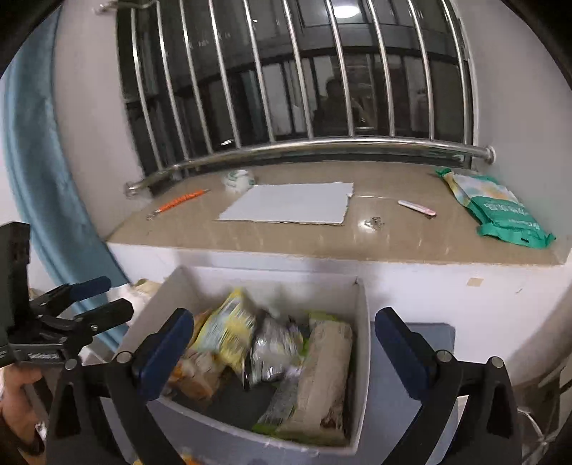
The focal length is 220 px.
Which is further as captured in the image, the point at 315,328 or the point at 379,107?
the point at 379,107

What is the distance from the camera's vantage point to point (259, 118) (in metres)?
0.66

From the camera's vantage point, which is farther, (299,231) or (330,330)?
(299,231)

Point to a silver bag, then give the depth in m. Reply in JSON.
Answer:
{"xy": [274, 349], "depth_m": 0.236}

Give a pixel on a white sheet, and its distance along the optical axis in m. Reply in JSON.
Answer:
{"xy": [290, 207], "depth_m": 0.444}

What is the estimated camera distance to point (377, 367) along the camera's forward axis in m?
0.26

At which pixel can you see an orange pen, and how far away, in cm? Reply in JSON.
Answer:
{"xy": [179, 201], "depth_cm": 62.5}

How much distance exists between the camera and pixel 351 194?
453mm

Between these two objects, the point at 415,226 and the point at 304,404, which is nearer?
the point at 304,404

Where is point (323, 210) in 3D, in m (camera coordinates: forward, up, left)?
(0.411, 0.069, -0.078)

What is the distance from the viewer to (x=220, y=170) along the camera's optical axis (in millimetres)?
886

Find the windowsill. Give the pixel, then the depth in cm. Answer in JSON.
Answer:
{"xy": [322, 233], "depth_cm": 35.5}

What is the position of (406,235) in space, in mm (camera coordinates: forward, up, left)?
(313, 19, -199)

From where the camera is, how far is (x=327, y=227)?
14.41 inches

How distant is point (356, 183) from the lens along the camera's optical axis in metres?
0.52

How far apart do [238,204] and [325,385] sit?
42.6cm

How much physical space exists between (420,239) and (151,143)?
3.113 feet

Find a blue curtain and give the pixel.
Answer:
(47, 186)

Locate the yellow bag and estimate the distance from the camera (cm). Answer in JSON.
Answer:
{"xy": [229, 331], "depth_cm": 26.6}

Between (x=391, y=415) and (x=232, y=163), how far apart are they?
3.097ft

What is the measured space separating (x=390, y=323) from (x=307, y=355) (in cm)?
17.7

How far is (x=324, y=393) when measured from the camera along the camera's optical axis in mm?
192

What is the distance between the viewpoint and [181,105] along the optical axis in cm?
68.4
